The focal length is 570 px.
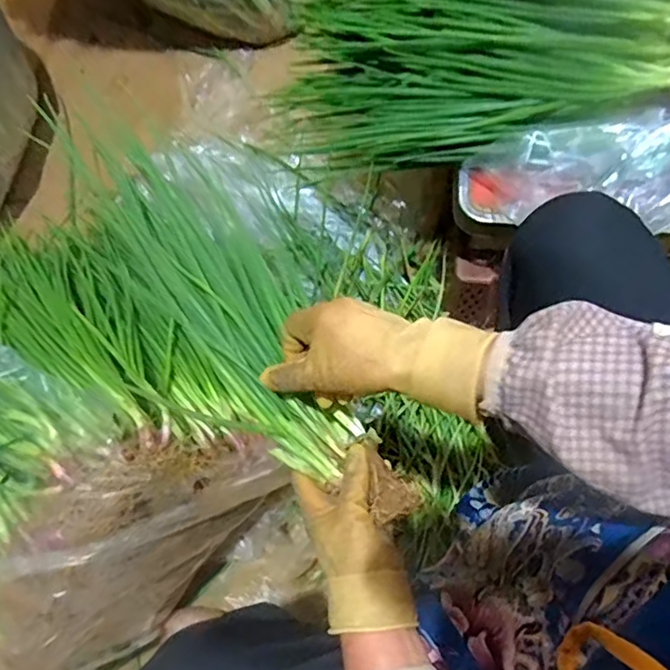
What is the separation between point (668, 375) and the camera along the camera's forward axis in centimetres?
28.9

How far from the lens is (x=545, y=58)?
0.68m

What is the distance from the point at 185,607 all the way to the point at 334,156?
0.61 metres

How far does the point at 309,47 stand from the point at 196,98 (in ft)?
1.07

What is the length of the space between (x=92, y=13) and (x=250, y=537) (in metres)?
1.01

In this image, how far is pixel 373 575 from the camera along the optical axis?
36.7 cm

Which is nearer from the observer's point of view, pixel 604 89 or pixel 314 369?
pixel 314 369

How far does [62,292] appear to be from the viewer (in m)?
0.71

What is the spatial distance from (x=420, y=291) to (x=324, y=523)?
485 mm

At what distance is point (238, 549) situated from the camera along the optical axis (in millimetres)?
727

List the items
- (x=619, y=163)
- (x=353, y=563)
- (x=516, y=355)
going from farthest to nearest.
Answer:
1. (x=619, y=163)
2. (x=353, y=563)
3. (x=516, y=355)

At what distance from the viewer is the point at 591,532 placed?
39.3 centimetres

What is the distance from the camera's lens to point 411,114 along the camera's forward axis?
71.4 cm

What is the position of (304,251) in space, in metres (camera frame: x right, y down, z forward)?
(-0.041, -0.112, 0.852)

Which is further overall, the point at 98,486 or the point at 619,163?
the point at 619,163

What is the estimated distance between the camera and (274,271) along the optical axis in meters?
0.87

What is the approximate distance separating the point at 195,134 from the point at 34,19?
0.44 meters

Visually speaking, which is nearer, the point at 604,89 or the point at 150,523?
the point at 150,523

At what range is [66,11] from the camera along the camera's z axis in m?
1.18

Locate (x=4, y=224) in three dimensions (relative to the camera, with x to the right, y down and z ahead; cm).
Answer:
(-45.1, -14.2, 84.4)

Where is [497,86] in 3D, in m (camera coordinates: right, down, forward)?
(0.185, -0.272, 0.689)

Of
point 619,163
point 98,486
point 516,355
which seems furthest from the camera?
point 619,163

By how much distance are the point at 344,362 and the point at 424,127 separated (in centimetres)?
42.4
